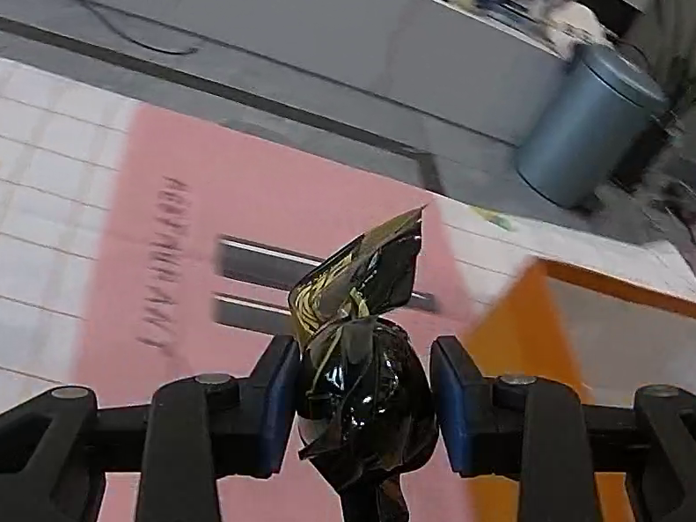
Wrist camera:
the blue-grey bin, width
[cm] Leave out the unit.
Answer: 23
